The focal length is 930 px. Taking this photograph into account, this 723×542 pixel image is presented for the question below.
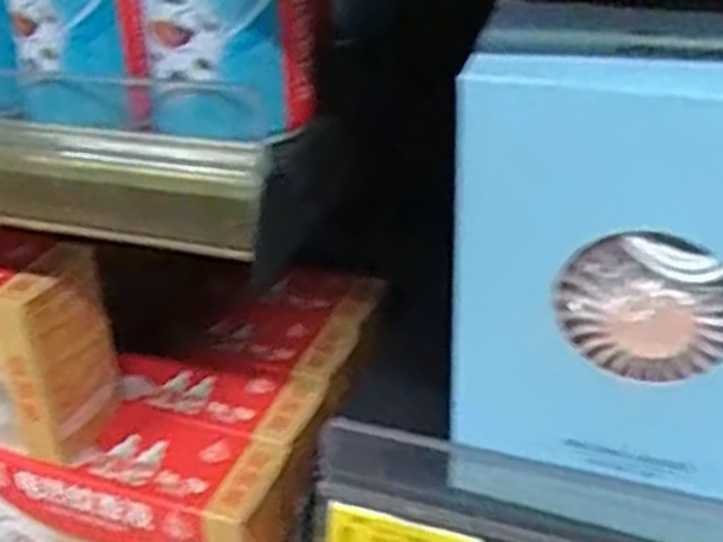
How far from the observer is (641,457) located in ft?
1.185

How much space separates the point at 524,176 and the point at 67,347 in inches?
10.24

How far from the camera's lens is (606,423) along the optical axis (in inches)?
14.21

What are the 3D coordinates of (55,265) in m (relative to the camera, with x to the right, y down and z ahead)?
(-0.158, -0.003, 0.464)

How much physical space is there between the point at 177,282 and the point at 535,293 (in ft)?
1.082

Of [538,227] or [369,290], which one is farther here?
[369,290]

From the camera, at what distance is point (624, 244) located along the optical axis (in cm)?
31.8

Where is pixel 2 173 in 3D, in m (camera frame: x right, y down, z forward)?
(-0.154, -0.042, 0.381)

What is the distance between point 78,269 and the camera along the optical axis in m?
0.462

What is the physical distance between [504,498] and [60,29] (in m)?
0.263

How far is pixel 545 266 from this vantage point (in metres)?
0.340

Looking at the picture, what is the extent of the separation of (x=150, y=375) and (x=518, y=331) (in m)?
0.278

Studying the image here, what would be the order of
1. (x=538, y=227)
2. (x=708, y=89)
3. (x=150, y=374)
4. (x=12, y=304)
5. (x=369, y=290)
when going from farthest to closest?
(x=369, y=290) → (x=150, y=374) → (x=12, y=304) → (x=538, y=227) → (x=708, y=89)

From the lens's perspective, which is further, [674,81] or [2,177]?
[2,177]

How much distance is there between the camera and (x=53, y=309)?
454 millimetres

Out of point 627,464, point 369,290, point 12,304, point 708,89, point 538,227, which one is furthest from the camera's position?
point 369,290

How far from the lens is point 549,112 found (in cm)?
30.1

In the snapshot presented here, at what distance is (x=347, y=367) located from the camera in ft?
1.849

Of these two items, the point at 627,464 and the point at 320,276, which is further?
the point at 320,276

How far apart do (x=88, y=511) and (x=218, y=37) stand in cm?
28.3

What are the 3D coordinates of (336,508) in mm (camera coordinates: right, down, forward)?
(-12, 102, 401)

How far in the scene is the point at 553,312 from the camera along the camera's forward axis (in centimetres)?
34.8

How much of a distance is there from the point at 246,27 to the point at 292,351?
28.3 centimetres
